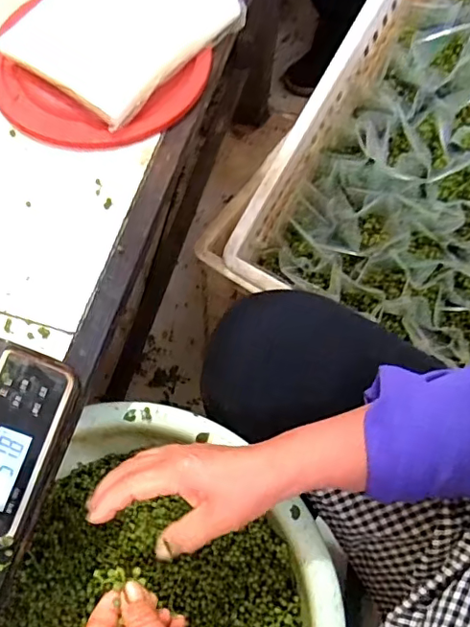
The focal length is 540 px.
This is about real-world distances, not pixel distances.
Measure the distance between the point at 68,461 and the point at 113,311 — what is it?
0.186m

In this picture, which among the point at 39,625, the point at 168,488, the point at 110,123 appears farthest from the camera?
the point at 110,123

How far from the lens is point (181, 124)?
57.3 centimetres

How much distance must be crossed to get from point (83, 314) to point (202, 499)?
0.660 ft

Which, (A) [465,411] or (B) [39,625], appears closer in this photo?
(A) [465,411]

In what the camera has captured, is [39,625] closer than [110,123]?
Yes

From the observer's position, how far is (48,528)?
50.2 cm

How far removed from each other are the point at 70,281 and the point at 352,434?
10.88 inches

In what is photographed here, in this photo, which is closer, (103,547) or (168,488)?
(168,488)

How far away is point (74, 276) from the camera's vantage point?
1.591 feet

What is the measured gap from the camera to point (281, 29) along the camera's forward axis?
47.29 inches

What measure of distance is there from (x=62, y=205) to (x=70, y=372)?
17.8cm

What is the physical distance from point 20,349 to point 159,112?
0.933ft

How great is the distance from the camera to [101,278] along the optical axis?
1.602 feet

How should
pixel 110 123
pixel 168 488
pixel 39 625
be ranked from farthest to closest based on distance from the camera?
pixel 110 123 → pixel 39 625 → pixel 168 488

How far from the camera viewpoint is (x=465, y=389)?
0.399 metres

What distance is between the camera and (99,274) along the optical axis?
488 mm

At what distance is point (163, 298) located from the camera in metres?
1.011

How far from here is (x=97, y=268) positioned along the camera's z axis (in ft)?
1.605

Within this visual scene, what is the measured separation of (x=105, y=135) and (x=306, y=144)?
259mm

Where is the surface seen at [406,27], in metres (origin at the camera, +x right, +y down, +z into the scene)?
(0.191, -0.321, 0.732)

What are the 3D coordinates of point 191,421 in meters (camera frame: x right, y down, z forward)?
(-0.044, 0.105, 0.488)

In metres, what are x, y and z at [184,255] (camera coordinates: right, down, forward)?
(-0.106, -0.097, 1.062)
